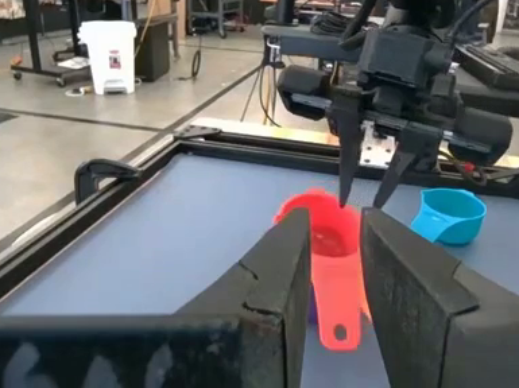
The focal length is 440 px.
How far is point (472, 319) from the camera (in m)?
0.056
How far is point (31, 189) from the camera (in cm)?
227.1
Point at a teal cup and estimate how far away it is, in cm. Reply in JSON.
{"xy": [446, 224], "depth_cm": 46.0}
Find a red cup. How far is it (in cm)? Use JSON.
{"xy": [336, 288], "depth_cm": 31.4}
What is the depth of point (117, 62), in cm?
375.4
